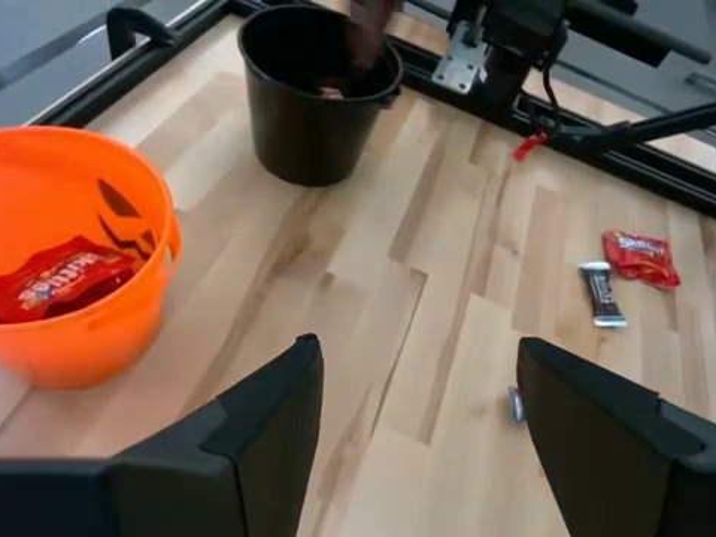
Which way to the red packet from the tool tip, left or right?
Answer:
left
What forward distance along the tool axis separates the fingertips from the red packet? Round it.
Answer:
roughly 19 centimetres
